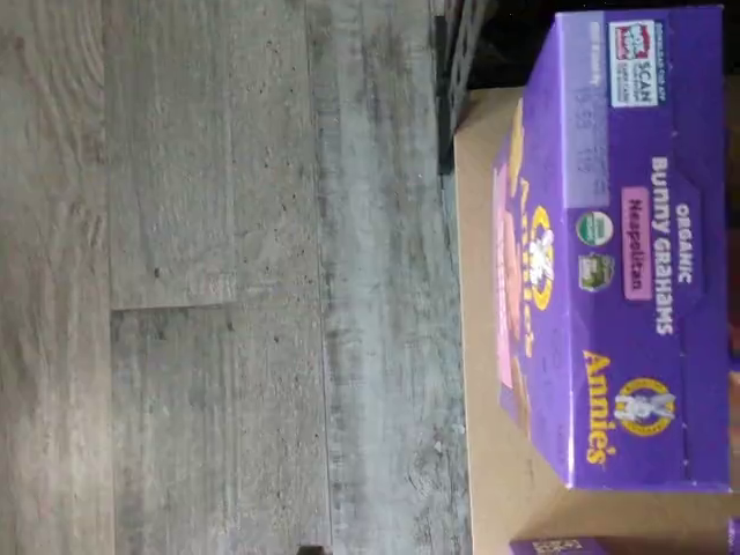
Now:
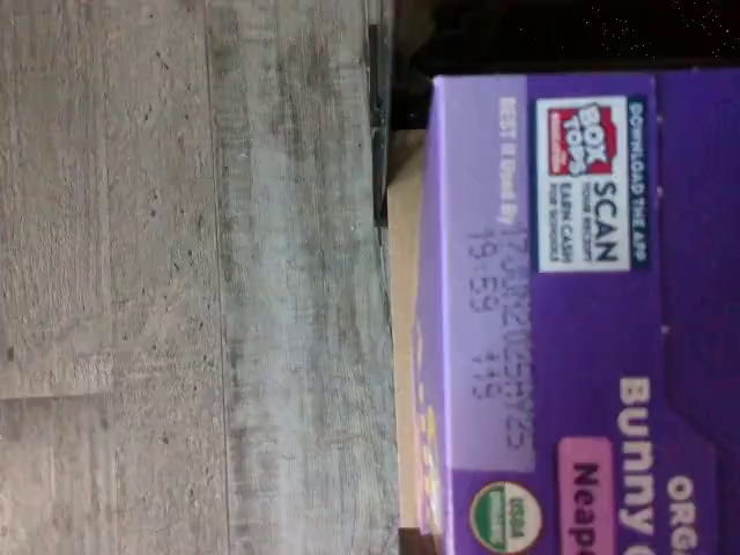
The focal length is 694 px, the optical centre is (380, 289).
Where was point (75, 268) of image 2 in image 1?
[207, 207]
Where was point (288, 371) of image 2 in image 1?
[370, 287]
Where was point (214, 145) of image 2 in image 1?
[312, 112]
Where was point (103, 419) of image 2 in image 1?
[228, 323]
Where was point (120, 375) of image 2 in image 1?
[242, 289]
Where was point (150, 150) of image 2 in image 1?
[264, 116]
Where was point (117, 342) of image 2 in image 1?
[239, 264]
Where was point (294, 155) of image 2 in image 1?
[374, 119]
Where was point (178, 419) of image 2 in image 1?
[286, 323]
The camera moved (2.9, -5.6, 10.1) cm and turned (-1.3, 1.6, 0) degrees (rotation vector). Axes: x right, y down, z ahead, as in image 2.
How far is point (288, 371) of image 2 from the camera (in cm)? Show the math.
Same point in image 1: (370, 287)
Lens distortion: small
With the camera's turn undone = (370, 287) rotated by (1.3, -1.6, 0) degrees = (351, 271)
Parallax in y = 271 − 371 = -100 px
Pixels from centre = 271 − 289 = -18 px
Depth = (focal length × move down − pixels from centre × move ahead) / parallax = (694 × (-5.6) − (-18) × 10.1) / (-100) = (-3886.4 − (-181.8)) / (-100) = -3704.6 / (-100) = 37.0 cm
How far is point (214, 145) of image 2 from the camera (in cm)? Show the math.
Same point in image 1: (312, 112)
Lens distortion: small
With the camera's turn undone = (312, 112) rotated by (1.3, -1.6, 0) degrees = (292, 95)
Parallax in x = 292 − 214 = 78 px
Pixels from centre = 292 − 380 = -88 px
Depth = (focal length × move right − pixels from centre × move ahead) / parallax = (694 × 2.9 − (-88) × 10.1) / 78 = (2012.6 − (-888.8)) / 78 = 2901.4 / 78 = 37.2 cm
